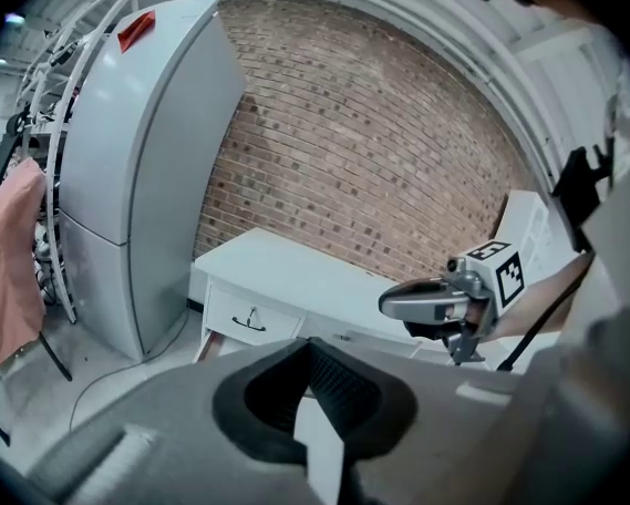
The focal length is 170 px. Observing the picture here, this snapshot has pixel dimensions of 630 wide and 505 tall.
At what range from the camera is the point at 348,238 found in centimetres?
104.4

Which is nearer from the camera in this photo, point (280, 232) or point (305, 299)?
point (305, 299)

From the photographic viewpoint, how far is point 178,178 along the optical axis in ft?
1.83

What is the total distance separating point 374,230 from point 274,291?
82.4 cm

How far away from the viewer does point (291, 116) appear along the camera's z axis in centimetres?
81.0

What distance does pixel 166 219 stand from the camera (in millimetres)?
575

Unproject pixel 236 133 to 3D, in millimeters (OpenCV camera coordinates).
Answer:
(-450, -700, 807)

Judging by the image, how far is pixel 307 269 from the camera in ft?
2.27

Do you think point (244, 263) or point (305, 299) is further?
point (244, 263)

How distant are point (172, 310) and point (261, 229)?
0.77m

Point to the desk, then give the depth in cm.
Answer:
(286, 271), 58.8 cm

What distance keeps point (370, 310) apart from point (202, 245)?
106.5 centimetres

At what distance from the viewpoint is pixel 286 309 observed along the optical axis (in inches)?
19.85

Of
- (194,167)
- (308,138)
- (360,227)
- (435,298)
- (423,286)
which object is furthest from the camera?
(360,227)

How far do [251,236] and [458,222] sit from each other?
1483mm

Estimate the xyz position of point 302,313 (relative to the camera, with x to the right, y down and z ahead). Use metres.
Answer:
(-0.038, 0.197, 0.513)

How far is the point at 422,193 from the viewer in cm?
100.0

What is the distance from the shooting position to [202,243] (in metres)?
0.97
